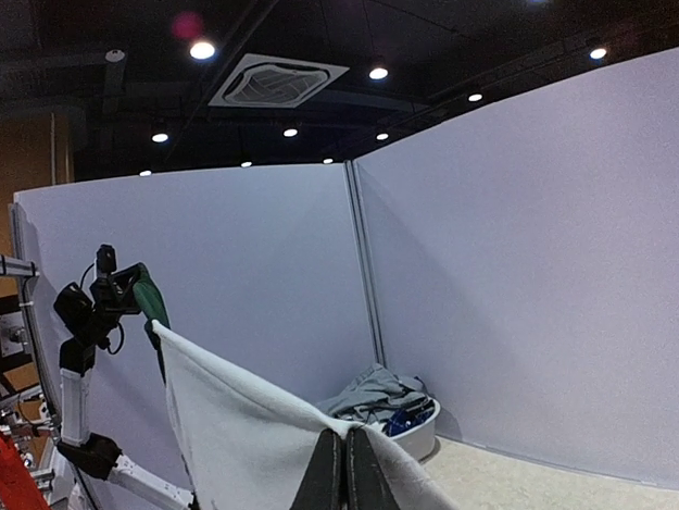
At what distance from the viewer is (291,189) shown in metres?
1.12

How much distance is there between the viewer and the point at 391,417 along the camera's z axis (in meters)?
0.94

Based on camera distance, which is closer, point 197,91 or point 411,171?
point 411,171

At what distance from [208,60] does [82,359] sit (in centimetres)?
328.3

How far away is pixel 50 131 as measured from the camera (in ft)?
9.13

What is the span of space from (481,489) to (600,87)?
3.171 feet

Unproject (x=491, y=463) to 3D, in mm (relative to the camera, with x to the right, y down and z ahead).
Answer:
(417, 572, 849)

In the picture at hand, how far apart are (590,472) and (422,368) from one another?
0.62m

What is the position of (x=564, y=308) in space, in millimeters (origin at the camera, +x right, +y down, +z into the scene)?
(516, 123, 738)

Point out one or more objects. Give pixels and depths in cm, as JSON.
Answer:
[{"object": "pale partition walls", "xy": [511, 244], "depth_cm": 83.4}, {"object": "crumpled grey T-shirt", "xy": [369, 390], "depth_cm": 101.4}, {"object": "white plastic oval basket", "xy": [426, 437], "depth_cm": 94.6}]

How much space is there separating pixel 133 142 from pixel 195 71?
4.687ft

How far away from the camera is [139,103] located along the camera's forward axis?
339.4 cm

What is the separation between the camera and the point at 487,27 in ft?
9.49

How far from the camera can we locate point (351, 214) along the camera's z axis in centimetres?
125.7

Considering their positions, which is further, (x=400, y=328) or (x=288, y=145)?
(x=288, y=145)

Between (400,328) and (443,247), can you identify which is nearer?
(443,247)

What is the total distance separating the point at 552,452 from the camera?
2.534ft

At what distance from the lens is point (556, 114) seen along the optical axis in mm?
679
